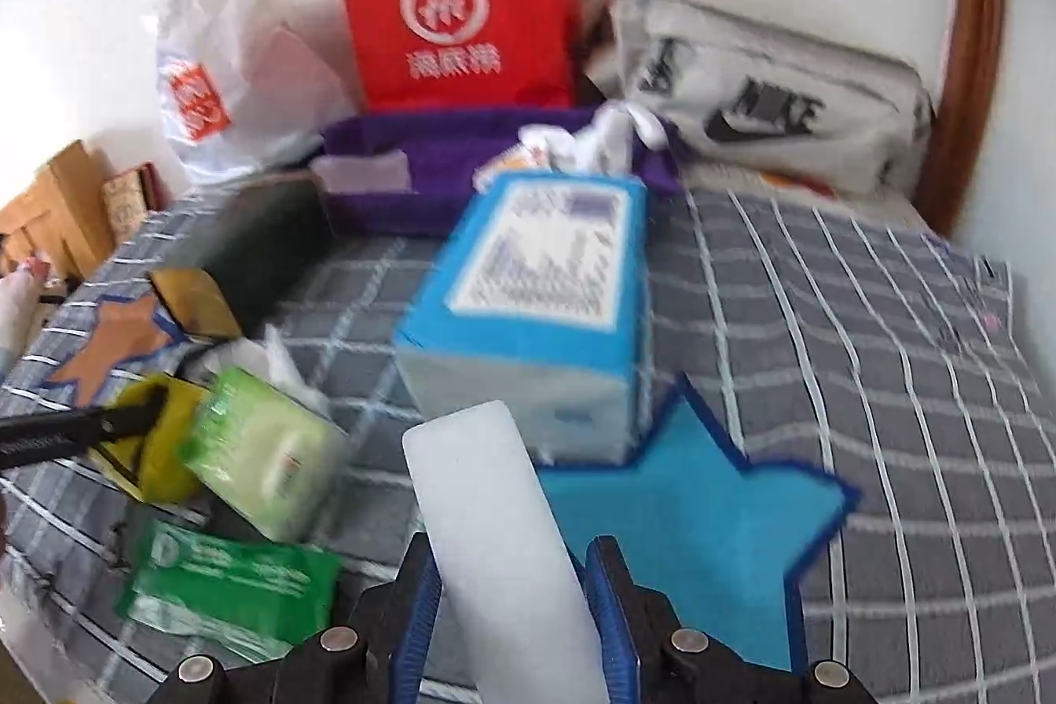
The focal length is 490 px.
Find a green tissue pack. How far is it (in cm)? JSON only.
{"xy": [258, 597], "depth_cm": 16.6}
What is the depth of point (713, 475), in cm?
19.1
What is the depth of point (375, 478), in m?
0.203
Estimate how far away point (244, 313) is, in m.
0.261
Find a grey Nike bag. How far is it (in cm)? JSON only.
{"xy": [750, 93], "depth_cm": 32.6}
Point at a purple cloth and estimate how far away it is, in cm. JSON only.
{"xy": [445, 147], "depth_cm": 42.2}
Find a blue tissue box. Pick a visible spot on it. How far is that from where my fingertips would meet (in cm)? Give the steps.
Where the fingertips would meet: pixel (518, 558), depth ≈ 12.9 cm
Blue tissue box: pixel (524, 313), depth ≈ 17.8 cm
Forward = object depth - fingertip depth = 17.8 - 12.9 = 4.9 cm
Right of the fingertips ≈ 0.3 cm
Down from the fingertips ≈ -7.8 cm
Total distance = sqrt(forward^2 + right^2 + down^2) = sqrt(4.9^2 + 0.3^2 + (-7.8)^2) = 9.2 cm
